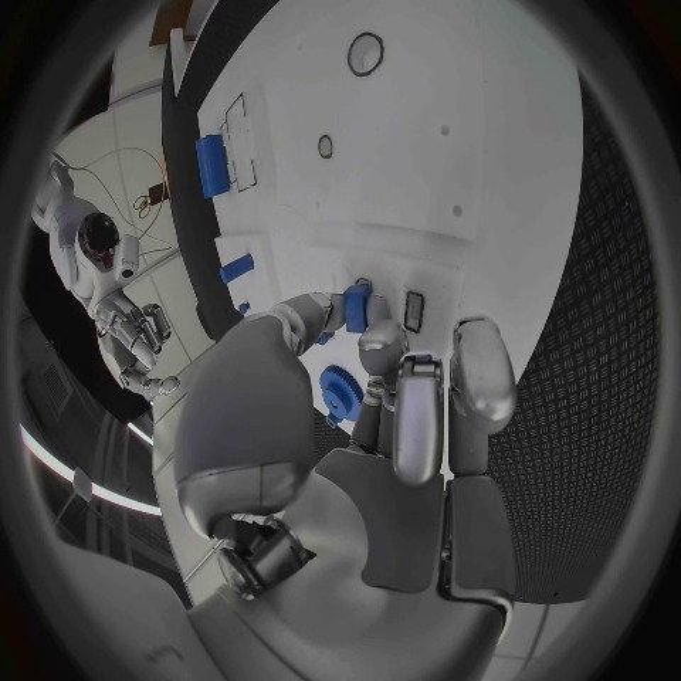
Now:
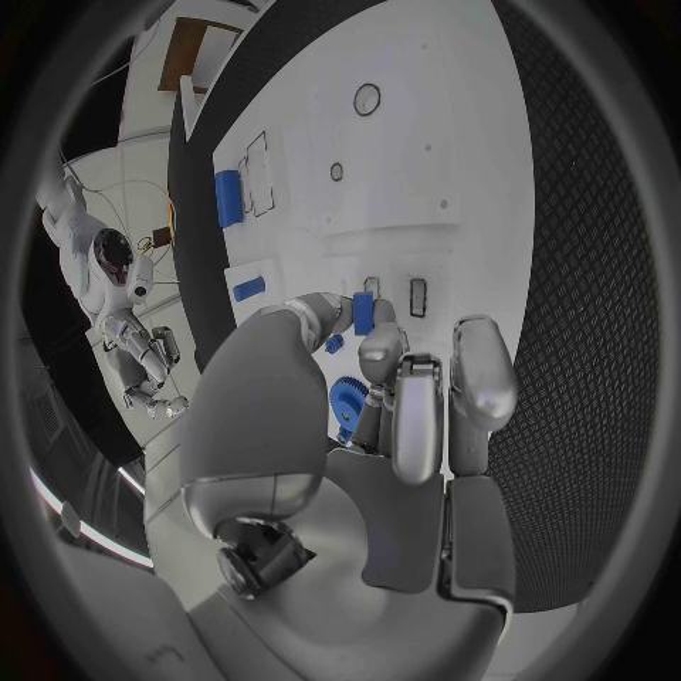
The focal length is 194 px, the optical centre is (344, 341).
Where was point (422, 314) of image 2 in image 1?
[417, 329]
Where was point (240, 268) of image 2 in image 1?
[230, 240]
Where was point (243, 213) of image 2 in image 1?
[228, 182]
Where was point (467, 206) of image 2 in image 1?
[488, 217]
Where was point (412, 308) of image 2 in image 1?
[406, 319]
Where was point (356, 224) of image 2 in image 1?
[348, 215]
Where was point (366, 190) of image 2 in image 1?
[361, 175]
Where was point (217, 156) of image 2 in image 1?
[201, 117]
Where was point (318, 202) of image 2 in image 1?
[305, 180]
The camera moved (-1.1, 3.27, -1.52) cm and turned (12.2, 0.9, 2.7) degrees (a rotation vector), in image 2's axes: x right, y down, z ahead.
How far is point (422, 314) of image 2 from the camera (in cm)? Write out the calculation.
In image 1: (417, 329)
Lens distortion: small
With the camera's turn undone = (417, 329) rotated by (-12.2, -0.9, -2.7) degrees = (414, 367)
Parallax in y = 367 − 314 = 53 px
Pixels from centre = 367 − 341 = 26 px
Depth = (focal length × move down − pixels from centre × move ahead) ÷ parallax = (194 × 3.27 − 26 × (-1.52)) ÷ 53 = (634.38 − (-39.52)) ÷ 53 = 673.9 ÷ 53 = 12.7 cm
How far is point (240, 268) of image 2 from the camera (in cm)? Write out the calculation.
In image 1: (230, 240)
Lens distortion: too large to triangulate
Estimated depth ≈ 24.9 cm
